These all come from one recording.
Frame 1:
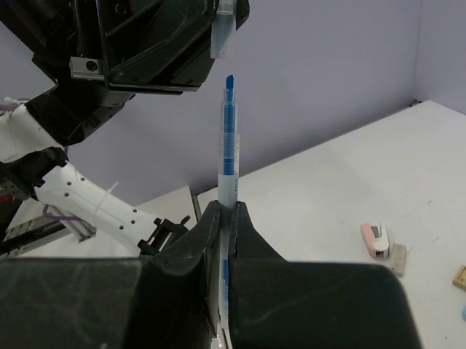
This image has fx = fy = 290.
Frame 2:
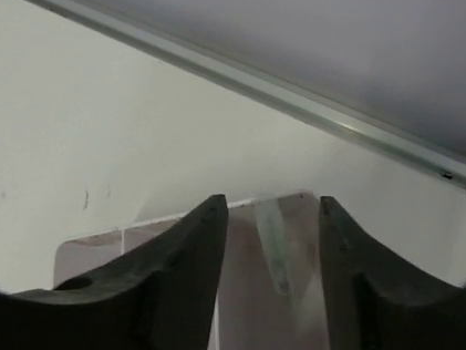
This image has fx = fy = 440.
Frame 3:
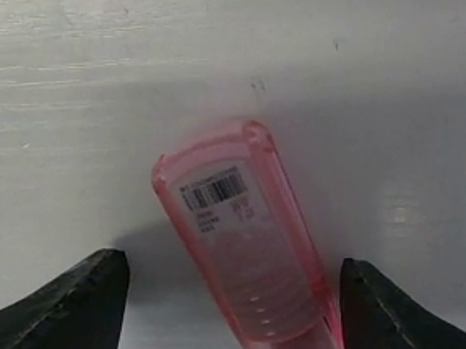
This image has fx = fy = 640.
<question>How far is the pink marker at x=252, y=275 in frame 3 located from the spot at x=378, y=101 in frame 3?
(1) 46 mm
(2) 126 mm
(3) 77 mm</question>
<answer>1</answer>
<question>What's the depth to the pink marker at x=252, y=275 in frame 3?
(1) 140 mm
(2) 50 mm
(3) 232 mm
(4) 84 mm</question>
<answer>1</answer>
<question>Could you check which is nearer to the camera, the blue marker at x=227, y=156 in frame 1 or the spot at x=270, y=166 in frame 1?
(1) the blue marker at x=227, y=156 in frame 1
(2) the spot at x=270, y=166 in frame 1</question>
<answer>1</answer>
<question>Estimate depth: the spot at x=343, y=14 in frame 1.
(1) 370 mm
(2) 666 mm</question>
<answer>2</answer>
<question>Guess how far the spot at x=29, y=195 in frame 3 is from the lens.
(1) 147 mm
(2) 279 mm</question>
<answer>1</answer>
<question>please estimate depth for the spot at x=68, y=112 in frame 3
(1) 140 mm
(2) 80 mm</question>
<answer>1</answer>
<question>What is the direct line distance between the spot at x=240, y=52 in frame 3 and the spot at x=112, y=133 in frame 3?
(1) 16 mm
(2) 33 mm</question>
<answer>2</answer>
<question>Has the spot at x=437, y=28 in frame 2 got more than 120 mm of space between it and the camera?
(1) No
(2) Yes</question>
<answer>2</answer>
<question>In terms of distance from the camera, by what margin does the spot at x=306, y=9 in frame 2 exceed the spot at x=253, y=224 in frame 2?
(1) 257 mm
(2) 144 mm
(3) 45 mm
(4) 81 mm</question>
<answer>4</answer>
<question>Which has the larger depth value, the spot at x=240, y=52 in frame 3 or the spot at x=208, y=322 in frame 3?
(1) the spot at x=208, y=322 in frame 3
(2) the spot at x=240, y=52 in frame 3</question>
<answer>1</answer>
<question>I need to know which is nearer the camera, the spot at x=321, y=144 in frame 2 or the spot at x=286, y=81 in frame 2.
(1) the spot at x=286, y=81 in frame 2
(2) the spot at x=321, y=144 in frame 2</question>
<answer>2</answer>
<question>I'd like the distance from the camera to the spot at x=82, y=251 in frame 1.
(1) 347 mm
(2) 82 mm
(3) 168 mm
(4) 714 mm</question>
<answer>4</answer>
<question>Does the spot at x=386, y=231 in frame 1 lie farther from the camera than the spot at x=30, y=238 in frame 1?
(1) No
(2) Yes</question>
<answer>1</answer>
